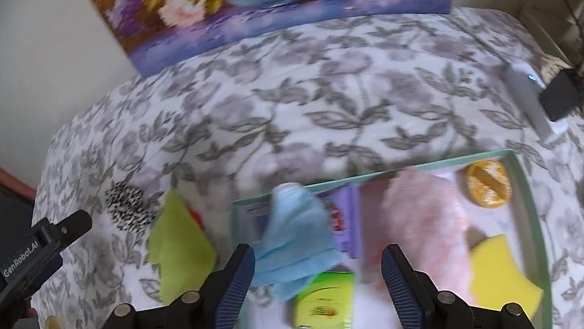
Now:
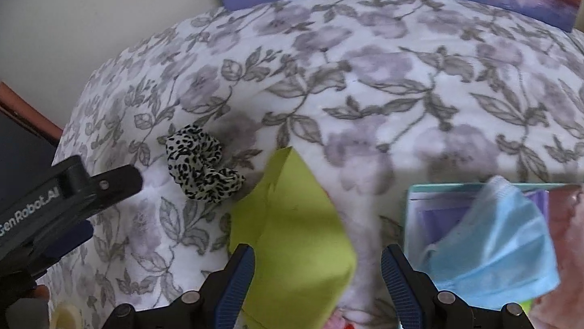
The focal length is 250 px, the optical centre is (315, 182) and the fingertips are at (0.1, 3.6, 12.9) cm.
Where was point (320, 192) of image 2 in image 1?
[190, 217]
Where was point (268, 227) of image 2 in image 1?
[163, 245]
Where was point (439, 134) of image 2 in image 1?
[272, 156]
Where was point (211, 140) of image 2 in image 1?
[133, 190]
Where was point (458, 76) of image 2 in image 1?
[295, 102]
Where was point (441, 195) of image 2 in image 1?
[262, 204]
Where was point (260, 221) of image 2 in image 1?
[160, 240]
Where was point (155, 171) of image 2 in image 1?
[105, 216]
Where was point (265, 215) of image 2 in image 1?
[161, 238]
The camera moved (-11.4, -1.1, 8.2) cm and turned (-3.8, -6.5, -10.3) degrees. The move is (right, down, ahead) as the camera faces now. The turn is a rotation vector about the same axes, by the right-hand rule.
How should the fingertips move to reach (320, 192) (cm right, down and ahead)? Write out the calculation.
Match in image 1: (190, 217)
Lens distortion: too large to triangulate
Depth ~ 17.3 cm
Right of the camera = (x - centre x) * depth / focal length = (320 - 315) * 17.3 / 250 = 0.3 cm
Down from the camera = (y - centre y) * depth / focal length = (192 - 182) * 17.3 / 250 = 0.7 cm
From the fingertips = (right, down, depth) - fingertips = (0.3, 0.7, 17.3) - (0.1, 3.6, 12.9) = (0.2, -2.9, 4.4) cm
Between the fingers? no
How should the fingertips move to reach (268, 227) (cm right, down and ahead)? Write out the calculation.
Match in image 1: (163, 245)
Lens distortion: too large to triangulate
Depth ~ 17.0 cm
Right of the camera = (x - centre x) * depth / focal length = (268 - 315) * 17.0 / 250 = -3.2 cm
Down from the camera = (y - centre y) * depth / focal length = (227 - 182) * 17.0 / 250 = 3.1 cm
From the fingertips = (right, down, depth) - fingertips = (-3.2, 3.1, 17.0) - (0.1, 3.6, 12.9) = (-3.3, -0.5, 4.1) cm
Between the fingers? no
